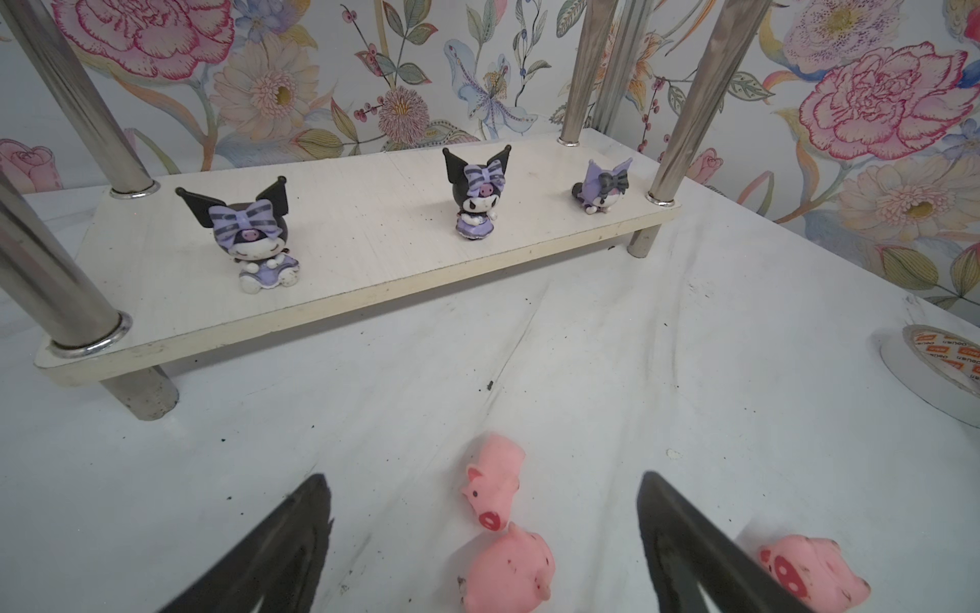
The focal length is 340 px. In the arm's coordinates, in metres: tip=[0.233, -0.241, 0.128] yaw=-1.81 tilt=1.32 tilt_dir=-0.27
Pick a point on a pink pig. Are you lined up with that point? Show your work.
Pink pig: pixel (495, 481)
Going straight down, the gripper lands at: (453, 600)
Gap right in the picture ~ 0.018 m
Gap up in the picture ~ 0.043 m
Picture right, in the arm's axes = (cos(yaw), sin(yaw)) = (cos(-1.81), sin(-1.81)) = (-0.237, -0.972)
Picture up, in the arm's axes = (-sin(yaw), cos(yaw)) = (0.972, -0.237)
Move = gap right * picture right + gap up * picture up = 0.018 * (-0.237, -0.972) + 0.043 * (0.972, -0.237) = (0.038, -0.028) m
Target = tip + move = (0.233, -0.241) + (0.038, -0.028) = (0.271, -0.269) m
Length of the move = sqrt(0.038**2 + (-0.028)**2) = 0.047 m
Lined up (within 0.02 m)? 0.047 >= 0.02, so no
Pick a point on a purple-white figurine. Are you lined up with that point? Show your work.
Purple-white figurine: pixel (478, 180)
Going straight down, the gripper lands at: (453, 600)
Gap right in the picture ~ -0.003 m
Gap up in the picture ~ 0.196 m
Picture right, in the arm's axes = (cos(yaw), sin(yaw)) = (cos(-1.81), sin(-1.81)) = (-0.237, -0.972)
Picture up, in the arm's axes = (-sin(yaw), cos(yaw)) = (0.972, -0.237)
Move = gap right * picture right + gap up * picture up = -0.003 * (-0.237, -0.972) + 0.196 * (0.972, -0.237) = (0.191, -0.044) m
Target = tip + move = (0.233, -0.241) + (0.191, -0.044) = (0.424, -0.285) m
Length of the move = sqrt(0.191**2 + (-0.044)**2) = 0.196 m
Lined up (within 0.02 m)? 0.196 >= 0.02, so no
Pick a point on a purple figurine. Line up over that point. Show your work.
Purple figurine: pixel (604, 186)
Going straight down, the gripper lands at: (453, 600)
Gap right in the picture ~ 0.112 m
Gap up in the picture ~ 0.254 m
Picture right, in the arm's axes = (cos(yaw), sin(yaw)) = (cos(-1.81), sin(-1.81)) = (-0.237, -0.972)
Picture up, in the arm's axes = (-sin(yaw), cos(yaw)) = (0.972, -0.237)
Move = gap right * picture right + gap up * picture up = 0.112 * (-0.237, -0.972) + 0.254 * (0.972, -0.237) = (0.220, -0.169) m
Target = tip + move = (0.233, -0.241) + (0.220, -0.169) = (0.453, -0.410) m
Length of the move = sqrt(0.220**2 + (-0.169)**2) = 0.277 m
Lined up before the move (within 0.02 m)? 0.277 >= 0.02, so no
